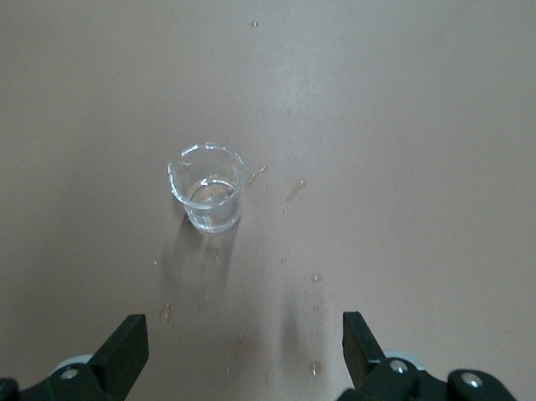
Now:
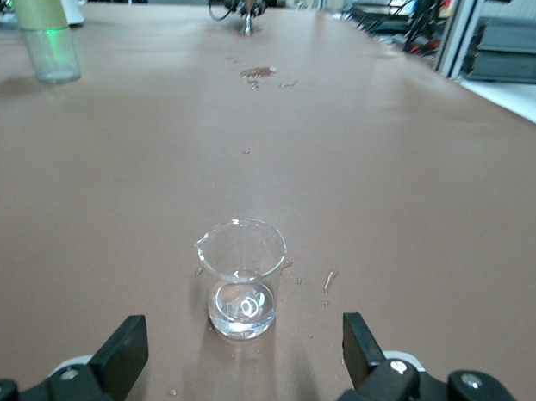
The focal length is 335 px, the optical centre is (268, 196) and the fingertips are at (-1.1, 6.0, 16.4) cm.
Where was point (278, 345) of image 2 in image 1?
[237, 241]
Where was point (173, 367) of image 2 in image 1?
[156, 245]
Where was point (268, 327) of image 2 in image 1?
[232, 226]
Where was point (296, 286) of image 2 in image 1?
[265, 192]
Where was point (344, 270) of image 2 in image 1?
[312, 180]
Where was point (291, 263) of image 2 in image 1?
[267, 168]
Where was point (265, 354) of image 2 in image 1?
[226, 246]
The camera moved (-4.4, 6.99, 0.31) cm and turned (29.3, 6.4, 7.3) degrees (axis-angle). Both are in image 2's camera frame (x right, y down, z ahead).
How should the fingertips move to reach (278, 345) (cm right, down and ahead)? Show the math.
Match in image 1: (237, 241)
Lens distortion: small
Corrected for the turn = (237, 241) rotated by (-29.3, -6.4, -7.3) degrees = (206, 459)
Disparity in y = 459 - 345 = 114 px
Pixels from centre = 459 - 196 = 263 px
Depth = (focal length * move down - pixels from centre * move ahead) / disparity = (335 * 6.99 - 263 * 0.31) / 114 = (2341.65 - 81.53) / 114 = 2260.12 / 114 = 19.8 cm
Right of the camera = (x - centre x) * depth / focal length = (278 - 268) * 19.8 / 335 = 0.6 cm
Down from the camera = (y - centre y) * depth / focal length = (345 - 196) * 19.8 / 335 = 8.8 cm
From the fingertips = (right, down, depth) - fingertips = (0.6, 8.8, 19.8) - (-1.1, 6.0, 16.4) = (1.7, 2.8, 3.4) cm
Is that point where the fingertips would close? no
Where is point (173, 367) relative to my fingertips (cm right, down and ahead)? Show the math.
Match in image 1: (156, 245)
Lens distortion: small
Corrected for the turn = (156, 245) rotated by (-29.3, -6.4, -7.3) degrees = (97, 487)
Disparity in y = 487 - 367 = 120 px
Pixels from centre = 487 - 196 = 291 px
Depth = (focal length * move down - pixels from centre * move ahead) / disparity = (335 * 6.99 - 291 * 0.31) / 120 = (2341.65 - 90.21) / 120 = 2251.44 / 120 = 18.8 cm
Right of the camera = (x - centre x) * depth / focal length = (173 - 268) * 18.8 / 335 = -5.3 cm
Down from the camera = (y - centre y) * depth / focal length = (367 - 196) * 18.8 / 335 = 9.6 cm
From the fingertips = (right, down, depth) - fingertips = (-5.3, 9.6, 18.8) - (-1.1, 6.0, 16.4) = (-4.2, 3.6, 2.4) cm
Is that point where the fingertips would close? no
